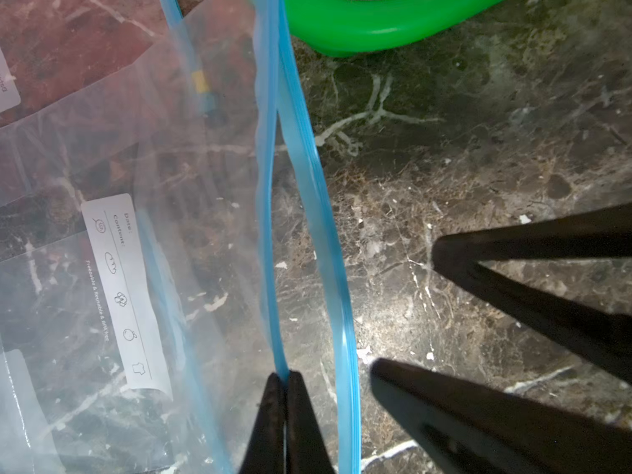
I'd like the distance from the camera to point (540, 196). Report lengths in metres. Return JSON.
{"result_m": 0.218}

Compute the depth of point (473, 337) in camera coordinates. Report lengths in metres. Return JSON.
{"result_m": 0.227}

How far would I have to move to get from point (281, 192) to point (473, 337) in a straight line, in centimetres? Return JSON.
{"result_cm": 17.5}

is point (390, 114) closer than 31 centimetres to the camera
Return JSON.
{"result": true}

